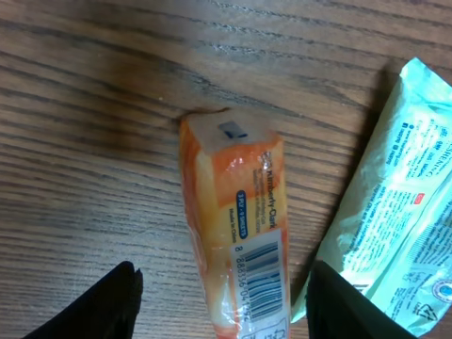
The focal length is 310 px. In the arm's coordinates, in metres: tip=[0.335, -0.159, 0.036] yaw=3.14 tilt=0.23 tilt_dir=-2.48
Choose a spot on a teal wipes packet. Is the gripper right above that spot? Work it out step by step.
Teal wipes packet: at (427, 211)
Where the gripper would land: (216, 279)
Offset right in the image ~ 0.096 m
Offset up in the image ~ 0.005 m
Image right, in the arm's axes = (cos(yaw), sin(yaw)) = (cos(3.14), sin(3.14)) = (-1.000, 0.002)
Image up, in the arm's axes = (-sin(yaw), cos(yaw)) = (-0.002, -1.000)
Move = offset right * image right + offset up * image up = 0.096 * (-1.000, 0.002) + 0.005 * (-0.002, -1.000) = (-0.096, -0.005) m
Goal = tip + move = (0.335, -0.159) + (-0.096, -0.005) = (0.239, -0.164) m
Length of the move = sqrt((-0.096)**2 + (-0.005)**2) = 0.096 m
Lined up (within 0.02 m)? 0.096 >= 0.02, so no
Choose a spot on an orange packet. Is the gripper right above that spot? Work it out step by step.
Orange packet: at (231, 147)
Where the gripper would land: (216, 279)
Offset right in the image ~ 0.003 m
Offset up in the image ~ 0.044 m
Image right, in the arm's axes = (cos(yaw), sin(yaw)) = (cos(3.14), sin(3.14)) = (-1.000, 0.002)
Image up, in the arm's axes = (-sin(yaw), cos(yaw)) = (-0.002, -1.000)
Move = offset right * image right + offset up * image up = 0.003 * (-1.000, 0.002) + 0.044 * (-0.002, -1.000) = (-0.003, -0.044) m
Goal = tip + move = (0.335, -0.159) + (-0.003, -0.044) = (0.332, -0.203) m
Length of the move = sqrt((-0.003)**2 + (-0.044)**2) = 0.044 m
Lined up (within 0.02 m)? 0.044 >= 0.02, so no
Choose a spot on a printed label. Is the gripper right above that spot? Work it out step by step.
Printed label: at (256, 255)
Where the gripper would land: (216, 279)
Offset right in the image ~ 0.010 m
Offset up in the image ~ 0.013 m
Image right, in the arm's axes = (cos(yaw), sin(yaw)) = (cos(3.14), sin(3.14)) = (-1.000, 0.002)
Image up, in the arm's axes = (-sin(yaw), cos(yaw)) = (-0.002, -1.000)
Move = offset right * image right + offset up * image up = 0.010 * (-1.000, 0.002) + 0.013 * (-0.002, -1.000) = (-0.010, -0.013) m
Goal = tip + move = (0.335, -0.159) + (-0.010, -0.013) = (0.325, -0.172) m
Length of the move = sqrt((-0.010)**2 + (-0.013)**2) = 0.016 m
Lined up (within 0.02 m)? 0.016 < 0.02, so yes
